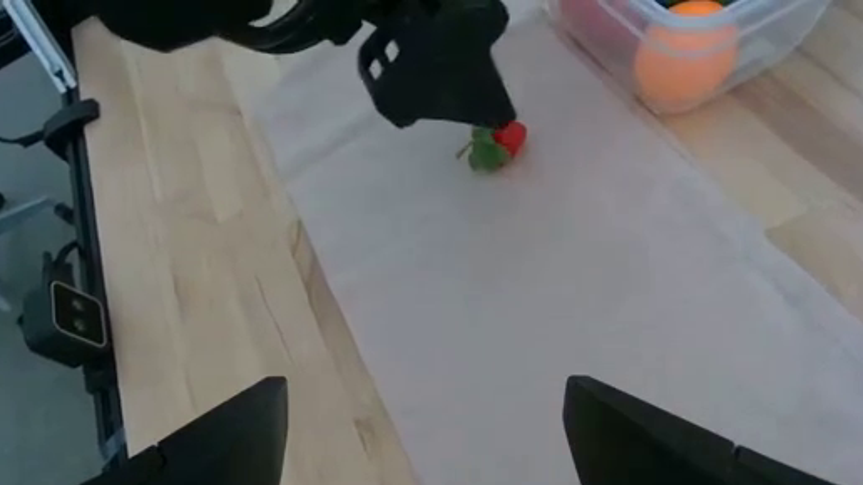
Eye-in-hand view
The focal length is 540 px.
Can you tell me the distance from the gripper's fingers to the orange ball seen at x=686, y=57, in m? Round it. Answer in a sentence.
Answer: The orange ball seen at x=686, y=57 is located 0.29m from the end effector's fingertips.
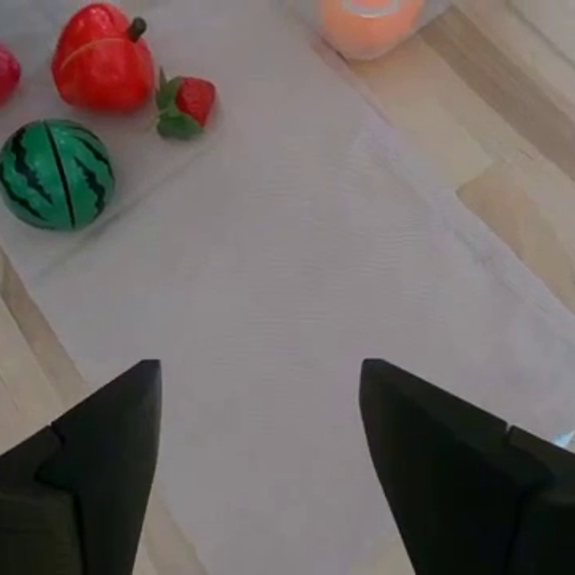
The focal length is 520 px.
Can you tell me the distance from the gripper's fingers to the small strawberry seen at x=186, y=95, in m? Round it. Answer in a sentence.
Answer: The small strawberry seen at x=186, y=95 is located 0.23m from the end effector's fingertips.
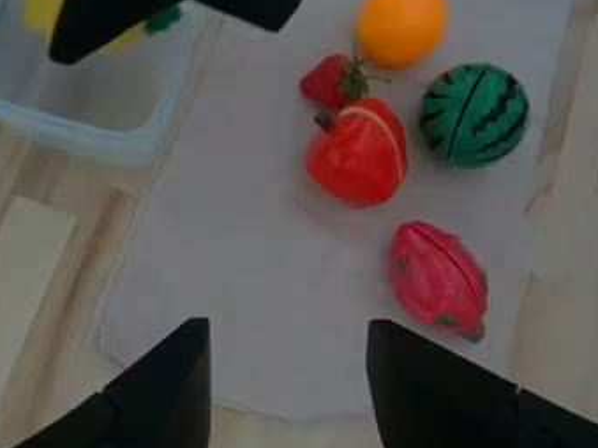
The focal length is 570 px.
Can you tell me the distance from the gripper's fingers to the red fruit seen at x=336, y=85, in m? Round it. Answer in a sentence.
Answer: The red fruit seen at x=336, y=85 is located 0.28m from the end effector's fingertips.
